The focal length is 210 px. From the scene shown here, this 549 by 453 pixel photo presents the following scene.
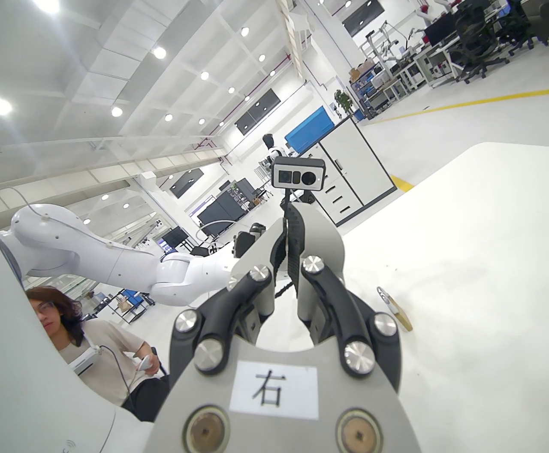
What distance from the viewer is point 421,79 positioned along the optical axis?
495.1 centimetres

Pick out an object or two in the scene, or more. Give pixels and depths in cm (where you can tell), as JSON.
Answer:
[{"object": "table", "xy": [472, 258], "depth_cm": 28.2}, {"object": "lock", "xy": [401, 318]}]

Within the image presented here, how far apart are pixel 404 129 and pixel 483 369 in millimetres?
4358

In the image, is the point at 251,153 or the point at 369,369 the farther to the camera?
the point at 251,153

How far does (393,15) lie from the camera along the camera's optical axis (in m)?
4.90

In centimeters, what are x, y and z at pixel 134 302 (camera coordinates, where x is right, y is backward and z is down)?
(-379.7, -506.8, 224.9)

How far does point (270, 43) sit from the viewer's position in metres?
5.06

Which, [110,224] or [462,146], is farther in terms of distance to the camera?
[110,224]

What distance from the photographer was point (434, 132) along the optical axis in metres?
2.64

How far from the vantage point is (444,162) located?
1920 mm

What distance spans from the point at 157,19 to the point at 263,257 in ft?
13.87

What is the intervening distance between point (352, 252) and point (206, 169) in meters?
6.32

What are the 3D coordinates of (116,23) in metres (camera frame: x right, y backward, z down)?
(-2.142, -2.327, -2.528)

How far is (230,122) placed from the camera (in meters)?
6.39

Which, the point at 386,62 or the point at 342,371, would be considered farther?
the point at 386,62

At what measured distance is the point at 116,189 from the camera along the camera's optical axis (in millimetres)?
4456

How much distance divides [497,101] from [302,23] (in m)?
4.20

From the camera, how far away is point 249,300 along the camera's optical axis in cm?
7.8
